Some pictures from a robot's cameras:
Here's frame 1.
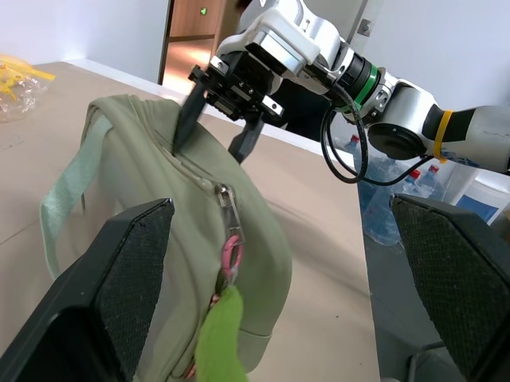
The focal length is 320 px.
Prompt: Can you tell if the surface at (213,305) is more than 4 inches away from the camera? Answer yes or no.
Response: Yes

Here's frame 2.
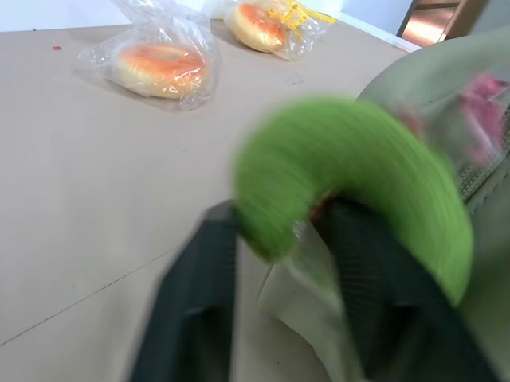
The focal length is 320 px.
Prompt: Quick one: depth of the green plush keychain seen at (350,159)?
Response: 3 inches

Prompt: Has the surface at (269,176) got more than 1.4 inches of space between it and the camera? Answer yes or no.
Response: Yes

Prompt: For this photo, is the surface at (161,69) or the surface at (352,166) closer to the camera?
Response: The surface at (352,166)

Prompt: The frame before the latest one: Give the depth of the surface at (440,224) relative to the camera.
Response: 3 inches

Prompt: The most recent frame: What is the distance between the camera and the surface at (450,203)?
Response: 3 inches

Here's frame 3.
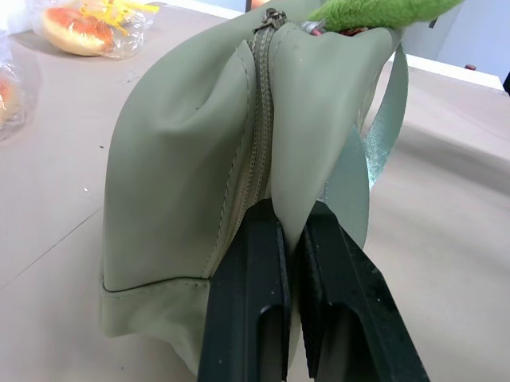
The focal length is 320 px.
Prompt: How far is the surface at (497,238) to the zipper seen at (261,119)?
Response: 11 inches

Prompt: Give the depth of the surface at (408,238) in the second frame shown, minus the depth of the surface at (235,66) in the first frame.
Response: -6 inches

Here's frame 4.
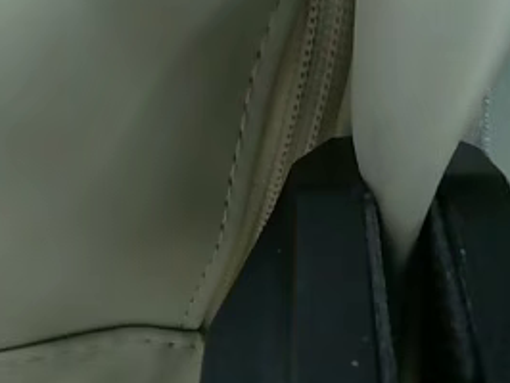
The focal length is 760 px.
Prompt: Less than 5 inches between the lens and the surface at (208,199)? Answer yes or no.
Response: Yes

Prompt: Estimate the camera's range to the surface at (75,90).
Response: 3 inches

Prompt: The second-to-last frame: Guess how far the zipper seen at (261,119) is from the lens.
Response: 4 inches

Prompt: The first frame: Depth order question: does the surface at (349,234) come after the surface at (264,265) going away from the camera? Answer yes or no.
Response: Yes

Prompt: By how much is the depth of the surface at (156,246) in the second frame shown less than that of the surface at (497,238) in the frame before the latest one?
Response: 3 inches

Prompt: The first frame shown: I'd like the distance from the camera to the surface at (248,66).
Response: 10 inches

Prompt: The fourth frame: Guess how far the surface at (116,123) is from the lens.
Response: 4 inches

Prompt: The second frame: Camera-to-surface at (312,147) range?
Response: 3 inches

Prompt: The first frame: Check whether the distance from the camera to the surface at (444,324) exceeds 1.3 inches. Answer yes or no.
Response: Yes

